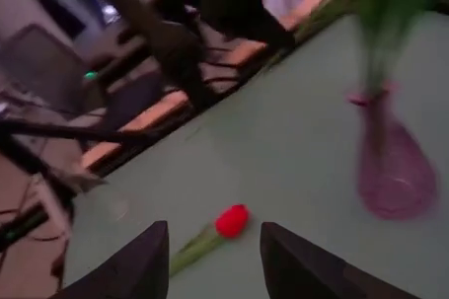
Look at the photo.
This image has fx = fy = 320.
[request] If the vase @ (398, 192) were nudged toward the picture's centre line, which way would it travel, right or left?
Options: right | left
[reply] left
[request] Swiping the vase away from the gripper: right or left, from the camera's view?
Options: right | left
[reply] right
